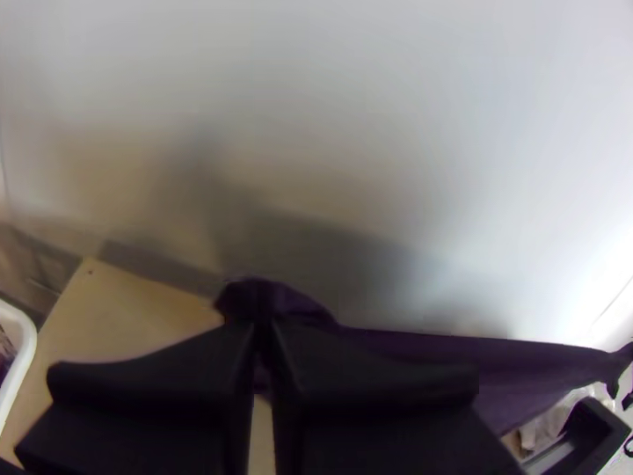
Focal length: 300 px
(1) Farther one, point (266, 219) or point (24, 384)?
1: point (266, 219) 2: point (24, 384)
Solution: 1
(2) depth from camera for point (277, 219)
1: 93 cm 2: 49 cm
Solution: 2
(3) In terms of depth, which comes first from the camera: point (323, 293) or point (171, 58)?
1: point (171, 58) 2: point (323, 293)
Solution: 1
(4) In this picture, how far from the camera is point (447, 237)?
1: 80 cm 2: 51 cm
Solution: 2
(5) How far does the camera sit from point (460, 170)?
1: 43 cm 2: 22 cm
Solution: 1
